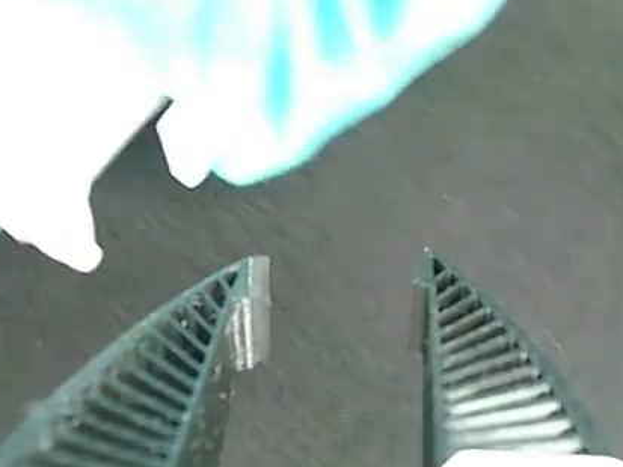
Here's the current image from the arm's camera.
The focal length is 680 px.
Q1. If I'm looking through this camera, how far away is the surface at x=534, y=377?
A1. About 97 mm from the camera.

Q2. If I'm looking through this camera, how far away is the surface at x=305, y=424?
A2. About 219 mm from the camera.

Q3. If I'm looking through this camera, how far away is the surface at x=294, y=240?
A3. About 201 mm from the camera.

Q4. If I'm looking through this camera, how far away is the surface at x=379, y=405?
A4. About 215 mm from the camera.

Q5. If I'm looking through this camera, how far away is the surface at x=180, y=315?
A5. About 112 mm from the camera.

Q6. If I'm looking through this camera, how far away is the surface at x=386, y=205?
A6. About 197 mm from the camera.

